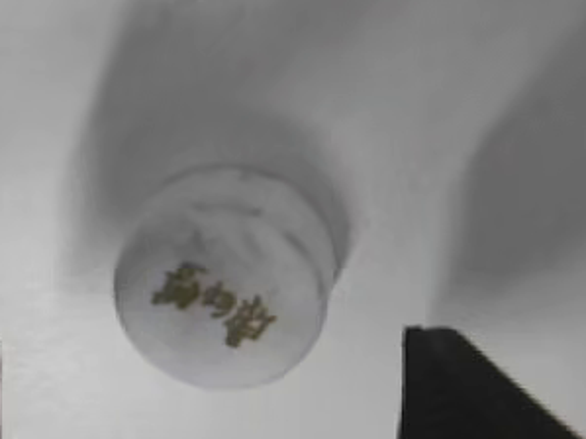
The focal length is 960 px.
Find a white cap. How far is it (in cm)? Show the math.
Position in the image: (226, 273)
Opposite edges: (194, 384), (253, 170)
Span in pixels = √((253 - 194)² + (384 - 170)²) = 222 px
Physical span ≈ 3.0 cm
Distance = focal length × physical span / span in pixels = 960 × 3.0 / 222 = 13.0 cm
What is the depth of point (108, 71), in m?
0.128
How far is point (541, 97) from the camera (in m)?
0.120
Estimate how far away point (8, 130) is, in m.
0.134
